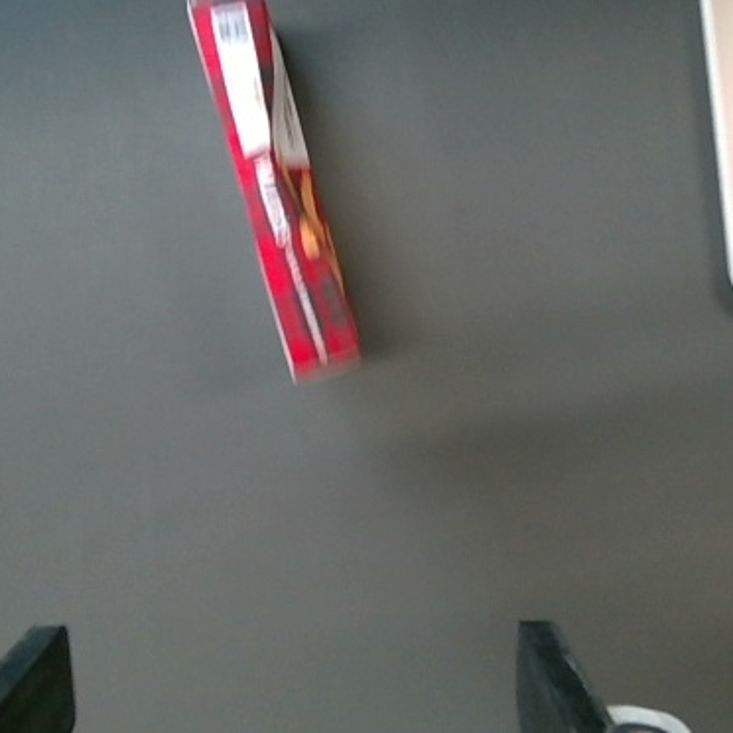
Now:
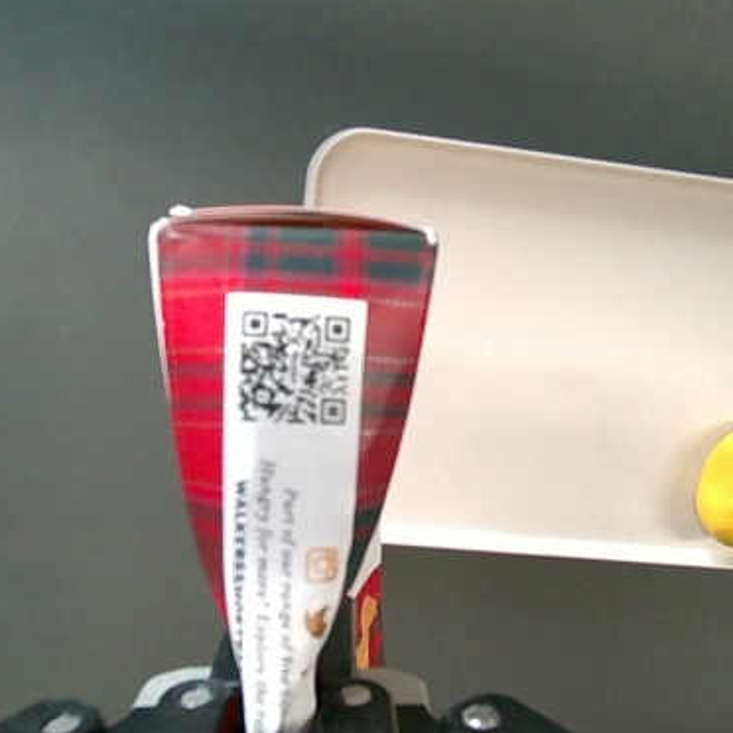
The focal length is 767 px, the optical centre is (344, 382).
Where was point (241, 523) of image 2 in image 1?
moved
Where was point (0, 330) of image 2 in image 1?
[446, 209]
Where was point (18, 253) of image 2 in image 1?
[443, 134]
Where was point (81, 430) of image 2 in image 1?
[538, 277]
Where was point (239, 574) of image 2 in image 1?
moved
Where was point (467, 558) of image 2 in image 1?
out of view
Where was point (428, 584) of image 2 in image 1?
out of view
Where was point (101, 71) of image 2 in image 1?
out of view
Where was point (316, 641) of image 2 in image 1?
moved
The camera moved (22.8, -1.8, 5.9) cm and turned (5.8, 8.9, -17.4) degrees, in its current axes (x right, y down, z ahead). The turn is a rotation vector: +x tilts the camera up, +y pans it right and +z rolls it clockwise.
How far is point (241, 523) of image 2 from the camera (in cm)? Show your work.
Match in image 1: it moved, so can't triangulate
Depth by eye: about 11.1 cm
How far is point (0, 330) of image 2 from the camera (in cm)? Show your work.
Match in image 1: (446, 209)
Lens distortion: small
Without the rotation = (446, 209) rotated by (-5.8, -8.9, 17.4) degrees = (361, 309)
Parallax in x = 361 - 0 = 361 px
Pixels from centre = 361 - 344 = 17 px
Depth = (focal length * move right - pixels from centre * move ahead) / parallax = (767 * 22.8 - 17 * 5.9) / 361 = (17487.6 - 100.3) / 361 = 17387.3 / 361 = 48.2 cm
